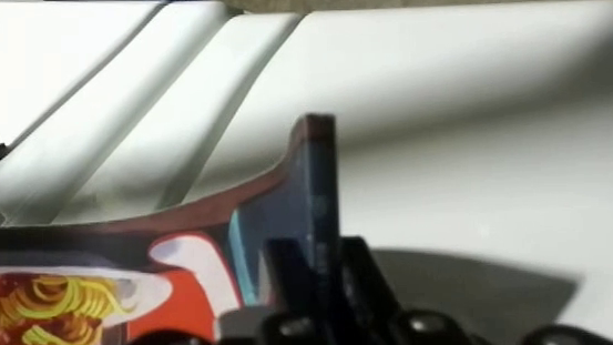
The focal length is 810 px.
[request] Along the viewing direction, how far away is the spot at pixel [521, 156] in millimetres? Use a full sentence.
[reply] From the lens, the spot at pixel [521, 156] is about 233 millimetres away.
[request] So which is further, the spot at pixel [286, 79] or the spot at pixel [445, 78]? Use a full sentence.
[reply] Out of the spot at pixel [286, 79] and the spot at pixel [445, 78], the one further from the camera is the spot at pixel [286, 79].
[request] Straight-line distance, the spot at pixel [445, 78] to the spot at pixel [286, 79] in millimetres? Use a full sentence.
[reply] The estimated distance from the spot at pixel [286, 79] to the spot at pixel [445, 78] is 80 millimetres.
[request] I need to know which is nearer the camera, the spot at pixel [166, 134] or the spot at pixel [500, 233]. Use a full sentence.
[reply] When the spot at pixel [166, 134] and the spot at pixel [500, 233] are compared by distance to the camera, the closer is the spot at pixel [500, 233].
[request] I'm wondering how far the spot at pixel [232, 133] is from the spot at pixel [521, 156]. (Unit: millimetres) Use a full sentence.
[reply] The straight-line distance between the spot at pixel [521, 156] and the spot at pixel [232, 133] is 133 millimetres.
